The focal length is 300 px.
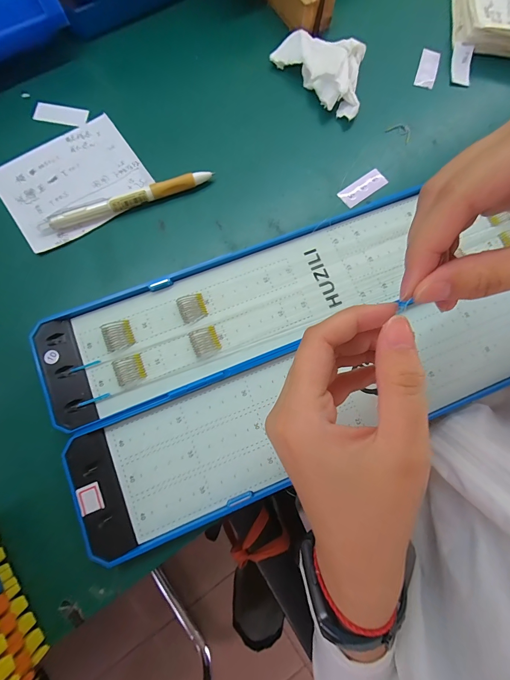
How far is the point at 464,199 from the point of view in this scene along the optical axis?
114 mm

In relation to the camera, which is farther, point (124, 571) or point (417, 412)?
point (124, 571)

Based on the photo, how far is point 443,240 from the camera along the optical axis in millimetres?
122

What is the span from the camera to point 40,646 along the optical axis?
0.625 feet

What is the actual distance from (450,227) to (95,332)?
0.761 ft

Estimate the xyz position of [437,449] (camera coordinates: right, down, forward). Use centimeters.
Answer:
(13.0, 7.8, 21.7)

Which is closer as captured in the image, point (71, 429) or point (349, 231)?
point (71, 429)

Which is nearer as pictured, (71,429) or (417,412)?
(417,412)

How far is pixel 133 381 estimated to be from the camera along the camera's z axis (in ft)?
0.737

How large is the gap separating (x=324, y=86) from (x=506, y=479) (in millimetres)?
340

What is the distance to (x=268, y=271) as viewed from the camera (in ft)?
0.817

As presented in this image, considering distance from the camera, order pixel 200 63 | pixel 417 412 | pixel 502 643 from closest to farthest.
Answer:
pixel 417 412
pixel 502 643
pixel 200 63

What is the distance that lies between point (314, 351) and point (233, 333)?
0.111 metres

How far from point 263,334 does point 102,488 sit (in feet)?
0.509

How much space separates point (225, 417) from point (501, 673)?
18.4 centimetres

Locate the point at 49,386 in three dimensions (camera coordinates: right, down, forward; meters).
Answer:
(-0.146, 0.033, 0.217)

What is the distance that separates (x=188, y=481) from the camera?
0.212 meters

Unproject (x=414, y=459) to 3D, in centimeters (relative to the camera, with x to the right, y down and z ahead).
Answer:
(6.4, 4.8, 12.2)

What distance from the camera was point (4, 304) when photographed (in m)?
0.238

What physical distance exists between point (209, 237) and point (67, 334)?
13.5cm

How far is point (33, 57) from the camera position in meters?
0.282

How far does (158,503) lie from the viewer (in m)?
0.207

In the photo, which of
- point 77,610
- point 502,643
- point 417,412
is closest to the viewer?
point 417,412
